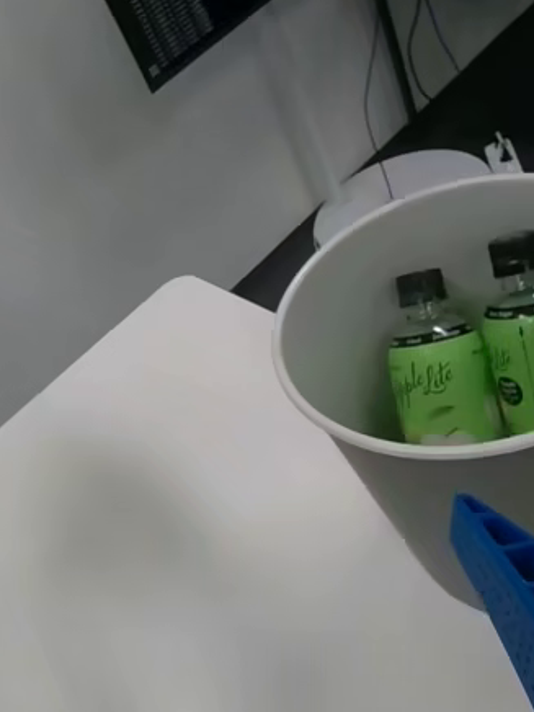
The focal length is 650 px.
Which is the far one, the spot at pixel [105, 180] or the spot at pixel [120, 541]?
1: the spot at pixel [120, 541]
2: the spot at pixel [105, 180]
Answer: 2
Work out which of the spot at pixel [376, 54] and the spot at pixel [18, 35] is closer to the camera.
1: the spot at pixel [376, 54]
2: the spot at pixel [18, 35]
Answer: 2
is the spot at pixel [425, 213] further away than 20cm from cam
1: Yes
2: No
Answer: 1
From the camera, how far is the spot at pixel [382, 278]?
1: 45cm
2: 73cm
Answer: 1
How far into the scene is the spot at pixel [518, 141], counting from the camera?
1: 126cm
2: 210cm
Answer: 2
what is distance between the spot at pixel [376, 54] and the spot at pixel [425, 213]
1: 105cm
2: 381cm
3: 55cm
4: 200cm
Answer: 4
I want to know how far the spot at pixel [120, 541] is from the spot at pixel [105, 180].
1: 128cm
2: 382cm
3: 221cm
4: 659cm
Answer: 1
